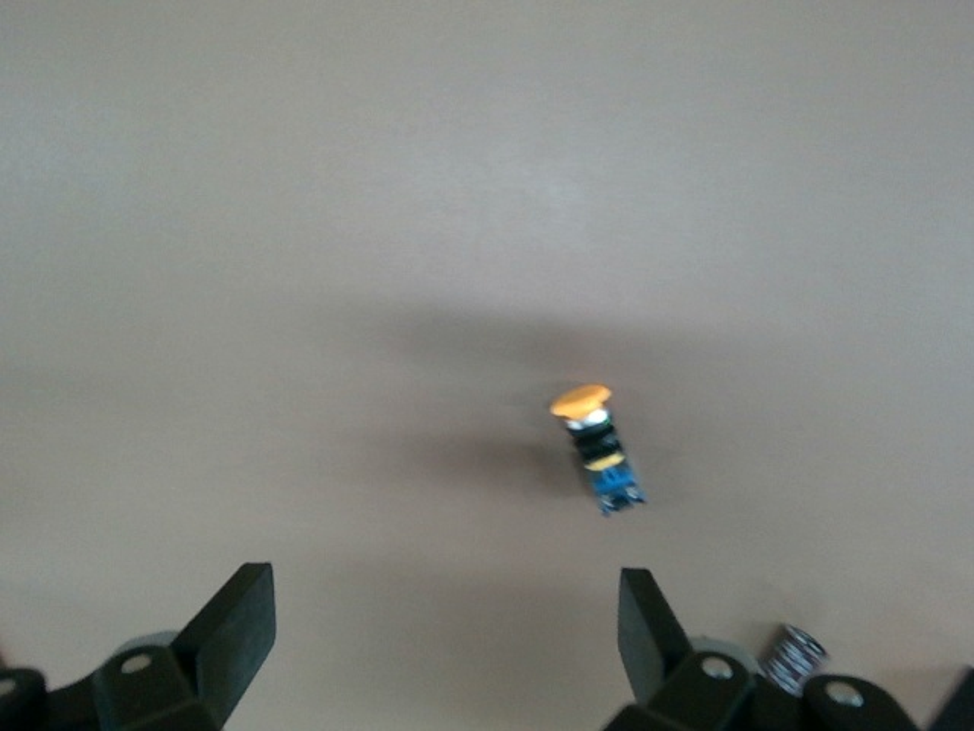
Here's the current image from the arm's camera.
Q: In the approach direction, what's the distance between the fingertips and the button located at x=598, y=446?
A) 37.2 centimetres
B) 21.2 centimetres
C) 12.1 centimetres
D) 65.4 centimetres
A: B
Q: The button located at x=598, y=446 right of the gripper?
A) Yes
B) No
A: A
